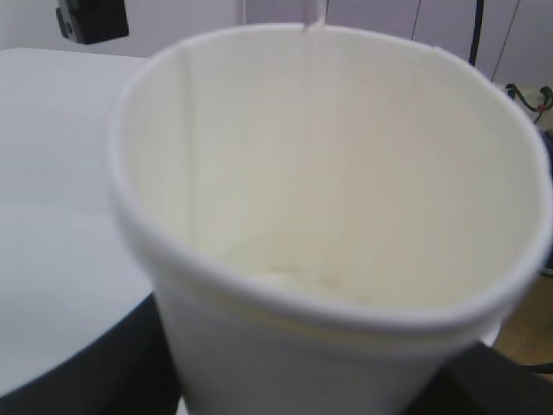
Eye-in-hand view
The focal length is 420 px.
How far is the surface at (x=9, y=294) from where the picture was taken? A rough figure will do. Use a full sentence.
From the lens, the surface at (x=9, y=294) is about 25 centimeters away.
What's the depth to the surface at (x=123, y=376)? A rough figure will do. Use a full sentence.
As far as I can tell, the surface at (x=123, y=376) is 7 centimeters from the camera.
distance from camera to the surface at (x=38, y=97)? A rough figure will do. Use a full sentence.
The range from the camera to the surface at (x=38, y=97) is 49 centimeters.
